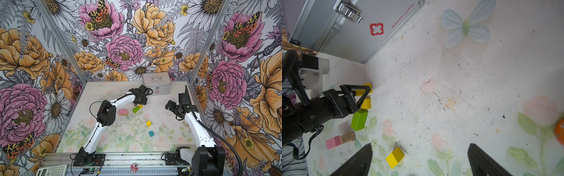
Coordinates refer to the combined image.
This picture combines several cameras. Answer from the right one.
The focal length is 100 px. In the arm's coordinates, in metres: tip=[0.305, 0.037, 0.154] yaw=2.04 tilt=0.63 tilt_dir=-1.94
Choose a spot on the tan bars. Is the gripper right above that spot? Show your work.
Tan bars: at (348, 137)
Going straight down, the gripper lands at: (447, 116)
Gap right in the picture ≈ -0.335 m
Gap up in the picture ≈ -0.096 m
Picture right, in the arm's axes = (cos(yaw), sin(yaw)) = (cos(2.04), sin(2.04)) = (-0.452, 0.892)
Picture up, in the arm's axes = (-sin(yaw), cos(yaw)) = (-0.892, -0.452)
Move = gap right * picture right + gap up * picture up = -0.335 * (-0.452, 0.892) + (-0.096) * (-0.892, -0.452) = (0.237, -0.255) m
Goal = tip + move = (0.305, 0.037) + (0.237, -0.255) = (0.542, -0.218) m
Distance to move = sqrt(0.237^2 + (-0.255)^2) = 0.348 m
Lined up (within 0.02 m)? 0.348 >= 0.02, so no
